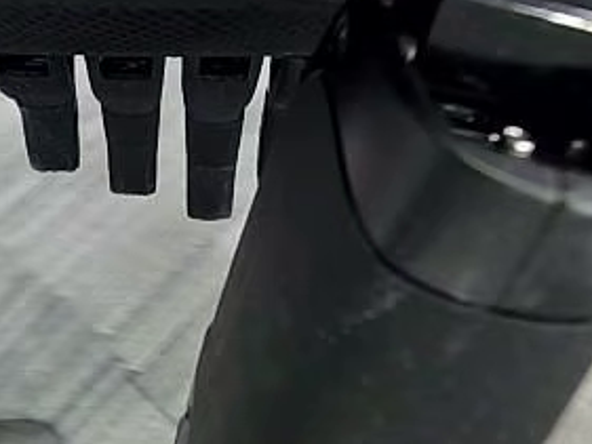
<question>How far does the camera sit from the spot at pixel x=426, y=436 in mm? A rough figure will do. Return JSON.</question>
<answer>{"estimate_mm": 61}</answer>
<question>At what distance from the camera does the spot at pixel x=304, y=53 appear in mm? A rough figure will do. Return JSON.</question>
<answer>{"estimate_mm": 67}</answer>
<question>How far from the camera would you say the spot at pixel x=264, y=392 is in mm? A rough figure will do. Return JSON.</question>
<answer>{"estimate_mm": 63}</answer>
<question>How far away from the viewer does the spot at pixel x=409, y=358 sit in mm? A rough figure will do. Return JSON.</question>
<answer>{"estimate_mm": 55}</answer>
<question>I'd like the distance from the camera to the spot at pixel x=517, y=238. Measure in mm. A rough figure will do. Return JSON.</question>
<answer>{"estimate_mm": 49}</answer>
